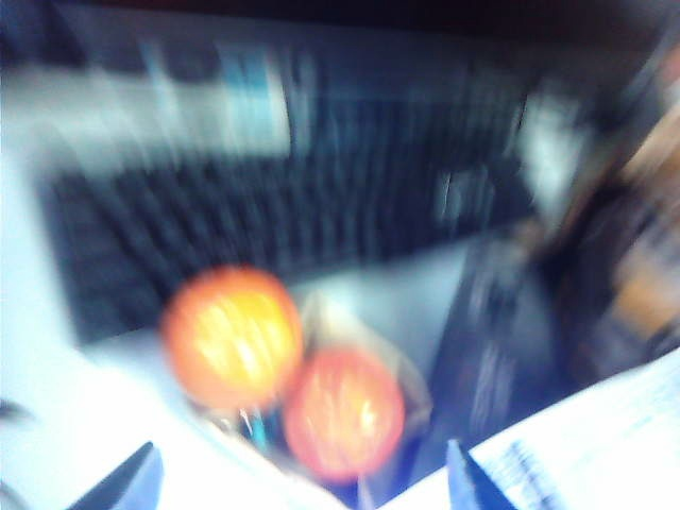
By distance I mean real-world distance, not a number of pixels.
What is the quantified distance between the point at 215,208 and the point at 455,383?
23.3cm

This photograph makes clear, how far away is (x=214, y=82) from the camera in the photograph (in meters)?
0.363

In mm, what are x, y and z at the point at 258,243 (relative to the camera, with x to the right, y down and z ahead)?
(-62, -9, 332)

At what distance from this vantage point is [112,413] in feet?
0.940

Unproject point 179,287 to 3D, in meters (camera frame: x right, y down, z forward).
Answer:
(-0.105, 0.019, 0.298)

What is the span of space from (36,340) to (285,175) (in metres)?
0.189

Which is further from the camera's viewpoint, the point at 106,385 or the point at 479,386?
the point at 479,386

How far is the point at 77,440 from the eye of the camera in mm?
274

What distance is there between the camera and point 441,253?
0.427m

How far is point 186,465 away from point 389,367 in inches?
6.02

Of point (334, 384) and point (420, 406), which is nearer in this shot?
point (334, 384)

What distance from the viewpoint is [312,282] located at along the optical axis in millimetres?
361

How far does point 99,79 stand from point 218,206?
0.118 m

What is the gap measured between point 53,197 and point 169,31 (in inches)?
4.88

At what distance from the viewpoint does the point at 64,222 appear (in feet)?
0.919

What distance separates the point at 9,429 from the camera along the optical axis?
0.857 feet

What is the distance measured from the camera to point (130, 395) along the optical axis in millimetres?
294

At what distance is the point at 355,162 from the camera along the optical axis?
15.49 inches

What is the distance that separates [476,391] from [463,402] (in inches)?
0.65

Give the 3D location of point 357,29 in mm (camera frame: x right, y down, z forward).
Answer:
(5, -129, 276)

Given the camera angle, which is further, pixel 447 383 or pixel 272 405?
pixel 447 383
